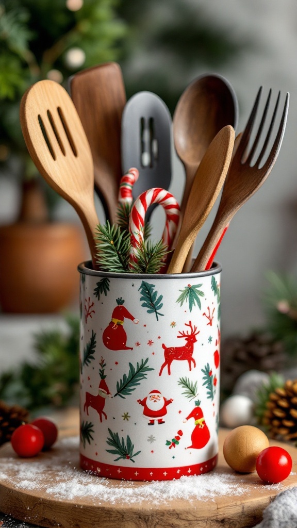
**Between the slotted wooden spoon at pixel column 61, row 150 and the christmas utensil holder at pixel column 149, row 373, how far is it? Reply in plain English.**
A straight line from the christmas utensil holder at pixel column 149, row 373 to the slotted wooden spoon at pixel column 61, row 150 would be 19.9 centimetres long.

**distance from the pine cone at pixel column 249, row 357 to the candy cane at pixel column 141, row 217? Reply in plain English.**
The vector from the pine cone at pixel column 249, row 357 to the candy cane at pixel column 141, row 217 has a length of 46.4 centimetres.

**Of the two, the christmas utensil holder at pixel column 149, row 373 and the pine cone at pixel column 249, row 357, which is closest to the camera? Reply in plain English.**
In the depth comparison of the christmas utensil holder at pixel column 149, row 373 and the pine cone at pixel column 249, row 357, the closer one is the christmas utensil holder.

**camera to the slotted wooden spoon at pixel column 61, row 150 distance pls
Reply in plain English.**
Along the camera's viewing axis, the slotted wooden spoon at pixel column 61, row 150 is 73.9 centimetres out.

